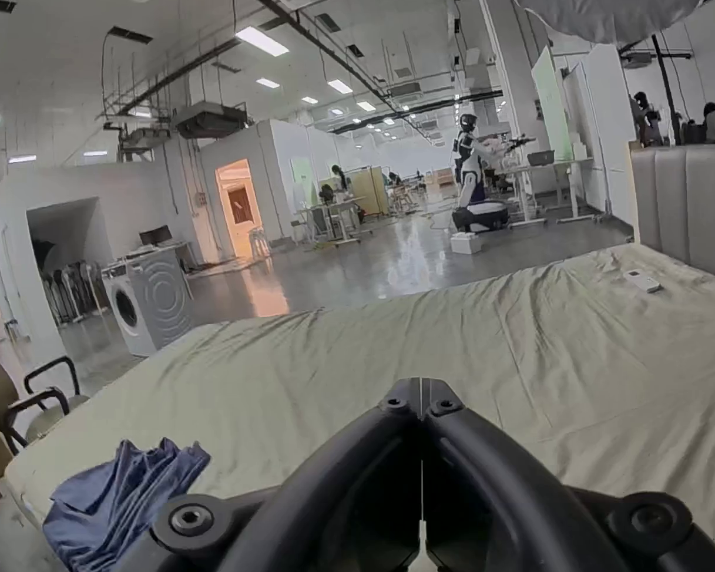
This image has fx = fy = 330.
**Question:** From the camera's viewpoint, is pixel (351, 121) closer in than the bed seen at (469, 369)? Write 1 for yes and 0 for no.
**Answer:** 0

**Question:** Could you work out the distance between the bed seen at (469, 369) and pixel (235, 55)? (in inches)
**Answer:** The 3D distance between the bed seen at (469, 369) and pixel (235, 55) comes to 324.4 inches.

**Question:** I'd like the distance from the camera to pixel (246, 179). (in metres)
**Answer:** The camera is separated from pixel (246, 179) by 7.519 metres.

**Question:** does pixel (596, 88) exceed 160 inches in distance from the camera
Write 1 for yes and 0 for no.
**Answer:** 0

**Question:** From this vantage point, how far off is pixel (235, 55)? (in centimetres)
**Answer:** Relative to the camera, pixel (235, 55) sits at a depth of 613.1 centimetres.

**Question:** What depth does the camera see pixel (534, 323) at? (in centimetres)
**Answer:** In this image, the depth of pixel (534, 323) is roughly 72.5 centimetres.

